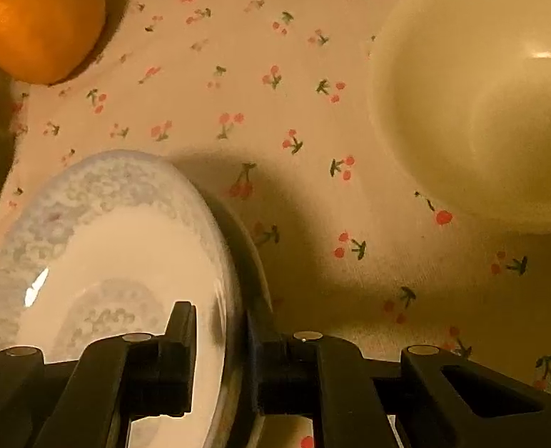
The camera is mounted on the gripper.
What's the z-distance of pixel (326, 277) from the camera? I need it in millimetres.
200mm or so.
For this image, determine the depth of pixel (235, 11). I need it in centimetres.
About 28.5cm from the camera.
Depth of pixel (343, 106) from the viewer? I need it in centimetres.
Roughly 22.6cm.
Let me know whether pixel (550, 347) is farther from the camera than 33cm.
No.
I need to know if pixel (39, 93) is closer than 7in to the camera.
No.
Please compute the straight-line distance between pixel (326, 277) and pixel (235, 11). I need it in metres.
About 0.169m, straight-line.
